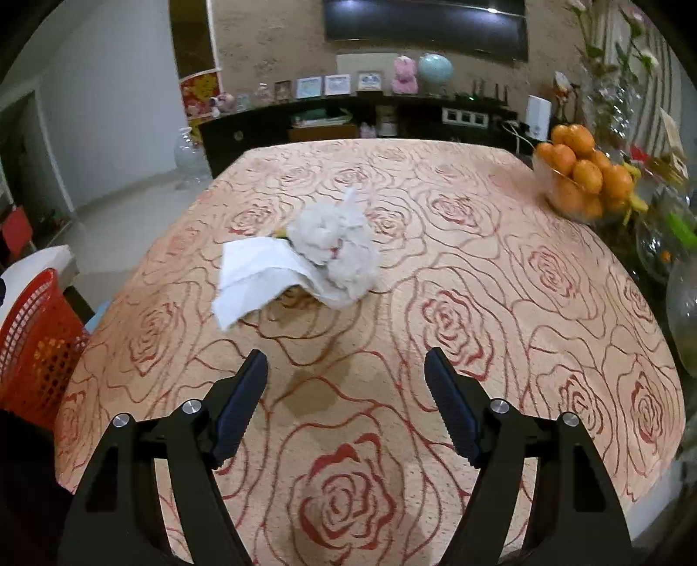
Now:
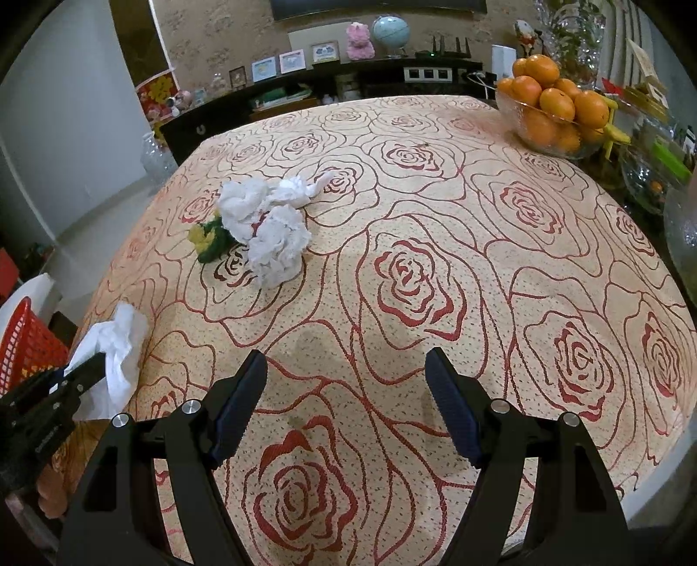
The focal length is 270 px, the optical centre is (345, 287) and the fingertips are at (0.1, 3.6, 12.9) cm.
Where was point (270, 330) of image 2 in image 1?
[326, 354]
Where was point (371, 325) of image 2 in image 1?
[417, 361]
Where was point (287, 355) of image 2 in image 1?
[342, 378]
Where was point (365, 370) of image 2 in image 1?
[410, 398]
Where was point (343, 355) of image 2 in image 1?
[393, 384]
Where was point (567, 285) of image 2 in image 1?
[575, 344]
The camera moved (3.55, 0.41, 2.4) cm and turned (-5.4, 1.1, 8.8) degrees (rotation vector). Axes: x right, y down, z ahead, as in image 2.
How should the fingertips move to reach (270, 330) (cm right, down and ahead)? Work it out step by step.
Match in image 1: (326, 354)
Lens distortion: small
Corrected for the turn = (326, 354) rotated by (5.4, -1.1, -8.8) degrees = (330, 330)
Shift in x = 330 - 270 = 60 px
Pixels from centre = 330 - 345 = -15 px
Depth = (focal length · move right - pixels from centre · move ahead) / shift = (270 · 3.55 - (-15) · 2.4) / 60 = (958.5 - (-36)) / 60 = 994.5 / 60 = 16.6 cm
Right of the camera ≈ -4.8 cm
Down from the camera ≈ 2.8 cm
From the fingertips = (right, down, depth) - fingertips = (-4.8, 2.8, 16.6) - (0.1, 3.6, 12.9) = (-4.9, -0.8, 3.7) cm
Would closing now pinch that exact spot? no
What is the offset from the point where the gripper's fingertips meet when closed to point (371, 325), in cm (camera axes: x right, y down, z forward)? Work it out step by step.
Match in image 1: (417, 361)
Lens distortion: too large to triangulate
Depth ≈ 15.1 cm
Right of the camera = (x - centre x) · depth / focal length = (371 - 345) · 15.1 / 270 = 1.5 cm
Down from the camera = (y - centre y) · depth / focal length = (325 - 287) · 15.1 / 270 = 2.1 cm
From the fingertips = (right, down, depth) - fingertips = (1.5, 2.1, 15.1) - (0.1, 3.6, 12.9) = (1.4, -1.5, 2.2) cm
Would closing now pinch that exact spot? no
